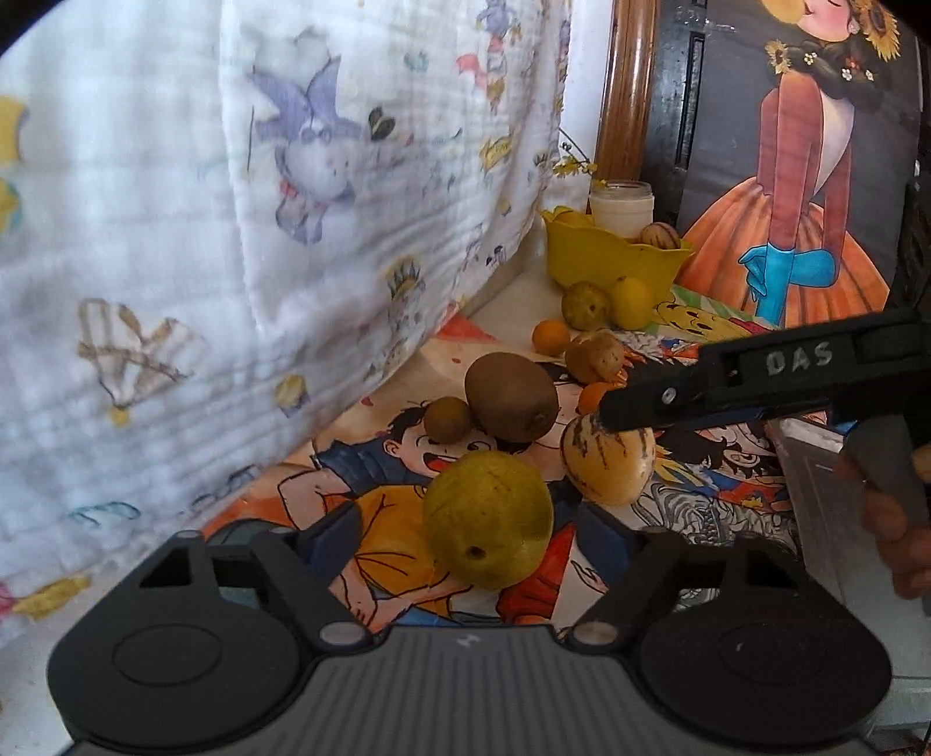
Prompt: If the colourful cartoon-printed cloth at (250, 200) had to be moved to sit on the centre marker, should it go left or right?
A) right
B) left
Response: A) right

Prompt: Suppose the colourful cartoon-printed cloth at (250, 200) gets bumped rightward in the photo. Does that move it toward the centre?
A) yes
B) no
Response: A) yes

